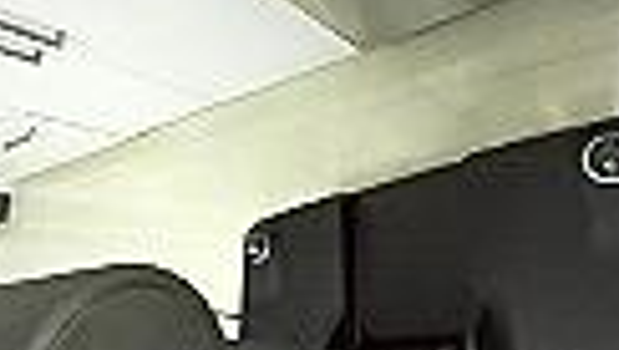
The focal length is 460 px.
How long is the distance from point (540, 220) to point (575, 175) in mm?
63

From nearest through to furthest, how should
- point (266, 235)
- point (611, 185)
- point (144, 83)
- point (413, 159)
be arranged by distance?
point (611, 185)
point (266, 235)
point (413, 159)
point (144, 83)

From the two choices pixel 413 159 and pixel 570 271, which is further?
pixel 413 159

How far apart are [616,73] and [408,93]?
0.371 metres

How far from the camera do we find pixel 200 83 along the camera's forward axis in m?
1.132

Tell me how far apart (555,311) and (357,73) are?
72.3 centimetres

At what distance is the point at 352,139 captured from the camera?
1.051 meters

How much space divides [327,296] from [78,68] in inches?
30.92

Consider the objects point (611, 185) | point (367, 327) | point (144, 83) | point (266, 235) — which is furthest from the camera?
point (144, 83)

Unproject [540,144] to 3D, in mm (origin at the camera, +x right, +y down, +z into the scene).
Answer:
(270, -36, 534)

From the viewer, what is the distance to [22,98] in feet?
4.065

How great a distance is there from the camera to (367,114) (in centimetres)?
103.6

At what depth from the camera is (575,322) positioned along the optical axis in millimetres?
473

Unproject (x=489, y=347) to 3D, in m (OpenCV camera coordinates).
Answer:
(0.201, 0.193, 0.506)

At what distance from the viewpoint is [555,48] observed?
80.3 cm

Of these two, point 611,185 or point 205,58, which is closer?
point 611,185

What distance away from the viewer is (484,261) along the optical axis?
0.536 m

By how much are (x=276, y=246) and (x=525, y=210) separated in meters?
0.413

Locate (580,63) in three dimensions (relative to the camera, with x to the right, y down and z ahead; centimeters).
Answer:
(45.9, -18.9, 77.4)

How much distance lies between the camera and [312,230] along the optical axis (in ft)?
2.464

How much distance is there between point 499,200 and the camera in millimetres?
545

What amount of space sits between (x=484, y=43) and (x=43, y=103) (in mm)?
1151

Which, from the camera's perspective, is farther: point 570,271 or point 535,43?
point 535,43
